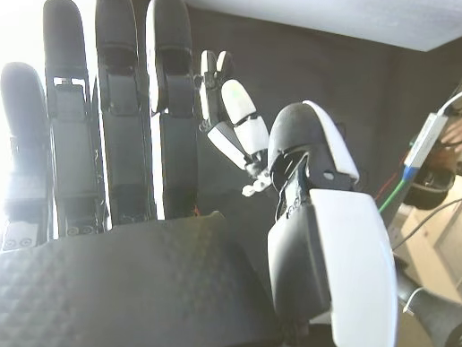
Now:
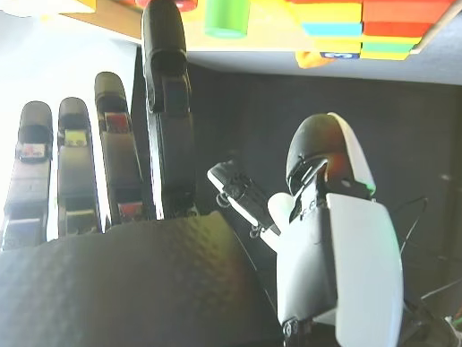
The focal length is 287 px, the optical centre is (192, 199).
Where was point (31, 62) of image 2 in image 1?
out of view
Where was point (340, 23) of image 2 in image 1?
out of view
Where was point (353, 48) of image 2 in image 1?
out of view
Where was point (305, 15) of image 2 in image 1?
out of view
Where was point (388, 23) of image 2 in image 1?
out of view
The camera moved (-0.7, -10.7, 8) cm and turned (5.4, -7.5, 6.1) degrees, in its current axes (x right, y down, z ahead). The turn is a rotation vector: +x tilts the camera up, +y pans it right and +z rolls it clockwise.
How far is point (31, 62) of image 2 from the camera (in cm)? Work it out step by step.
Same point in image 1: out of view, so can't triangulate
Estimated depth ~ 37.2 cm
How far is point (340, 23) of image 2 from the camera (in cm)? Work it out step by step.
Same point in image 1: out of view, so can't triangulate
Estimated depth ~ 13.2 cm
